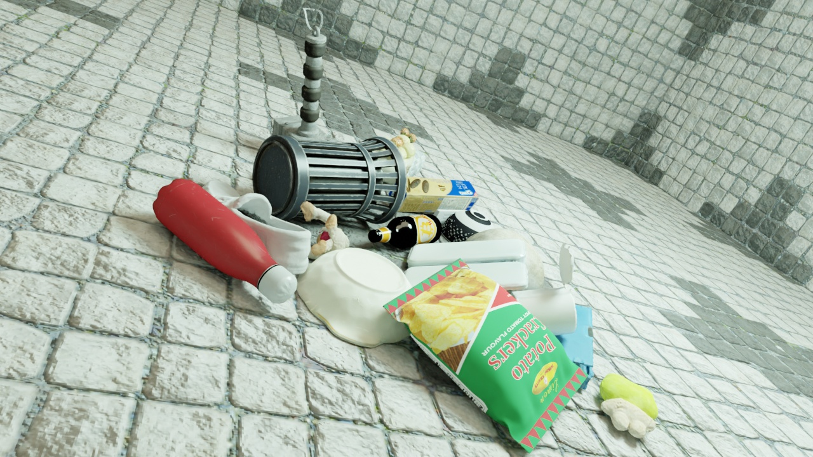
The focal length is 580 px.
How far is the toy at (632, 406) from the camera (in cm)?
86.3
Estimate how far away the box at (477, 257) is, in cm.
98.5
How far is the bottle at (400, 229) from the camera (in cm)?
107.8
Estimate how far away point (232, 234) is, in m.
0.741
